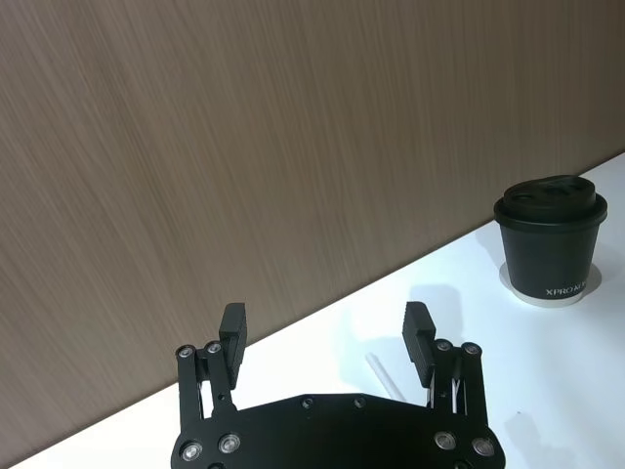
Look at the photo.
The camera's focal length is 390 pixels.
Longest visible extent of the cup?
4.7 inches or so.
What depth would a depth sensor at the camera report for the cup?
It's about 12.5 inches away.
